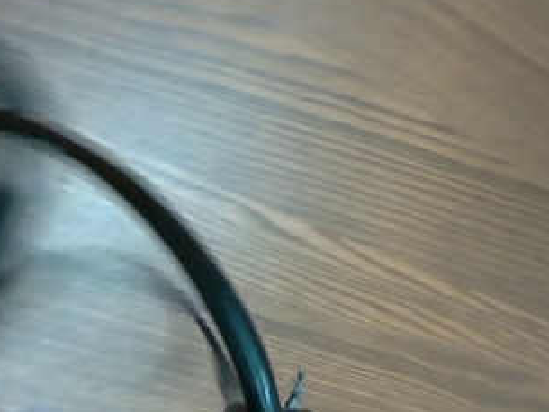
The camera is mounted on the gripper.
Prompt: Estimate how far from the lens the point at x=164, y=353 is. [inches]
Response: From the viewpoint of this photo, the point at x=164, y=353 is 14.7in away.

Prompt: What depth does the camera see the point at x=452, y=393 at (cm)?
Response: The range from the camera to the point at x=452, y=393 is 49.0cm.

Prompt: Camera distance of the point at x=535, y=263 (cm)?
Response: Measured from the camera, the point at x=535, y=263 is 53.4cm away.

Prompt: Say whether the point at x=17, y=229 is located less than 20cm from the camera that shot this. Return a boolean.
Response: false

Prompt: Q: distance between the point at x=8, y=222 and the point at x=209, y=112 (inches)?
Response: The 3D distance between the point at x=8, y=222 and the point at x=209, y=112 comes to 5.5in.

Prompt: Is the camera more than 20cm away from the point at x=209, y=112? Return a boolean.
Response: true

